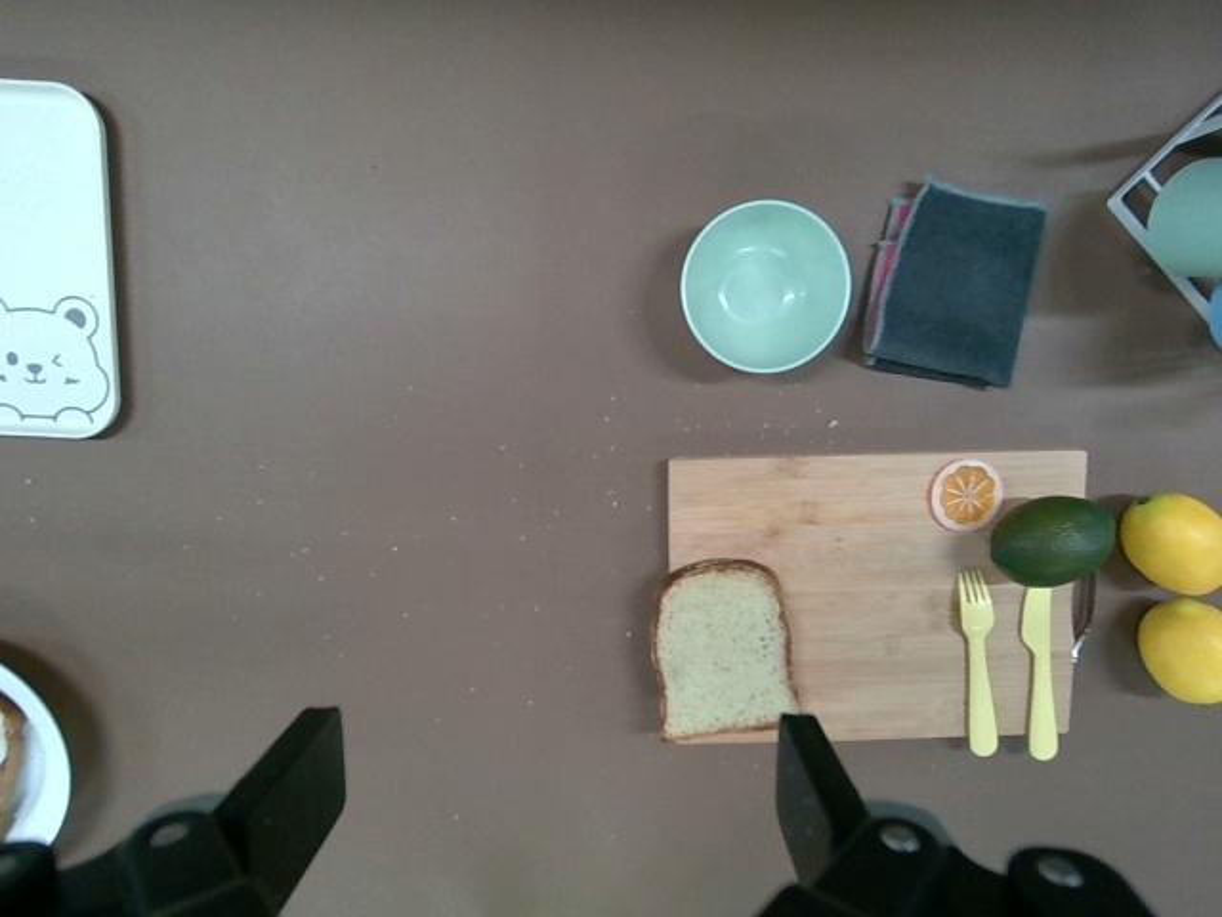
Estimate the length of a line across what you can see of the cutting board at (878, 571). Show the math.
True size: about 23.6 cm
Opposite edges: (876, 456), (882, 739)
Apparent size = sqrt((882 - 876)^2 + (739 - 456)^2) = 283 px
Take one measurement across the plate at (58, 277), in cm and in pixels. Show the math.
True size: about 26.7 cm
Opposite edges: (59, 85), (59, 436)
Apparent size = 436 - 85 = 351 px
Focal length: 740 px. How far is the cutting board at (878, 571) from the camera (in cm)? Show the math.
Distance = focal length * true size / apparent size = 740 * 23.6 / 283 = 61.7 cm
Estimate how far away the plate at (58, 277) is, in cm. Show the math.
Distance = focal length * true size / apparent size = 740 * 26.7 / 351 = 56.3 cm
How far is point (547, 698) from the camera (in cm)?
62.1
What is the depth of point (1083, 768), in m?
0.620
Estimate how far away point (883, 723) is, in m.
0.606
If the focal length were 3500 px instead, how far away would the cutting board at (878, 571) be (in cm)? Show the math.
Distance = focal length * true size / apparent size = 3500 * 23.6 / 283 = 291.9 cm
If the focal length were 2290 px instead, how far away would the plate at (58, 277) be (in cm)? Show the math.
Distance = focal length * true size / apparent size = 2290 * 26.7 / 351 = 174.2 cm
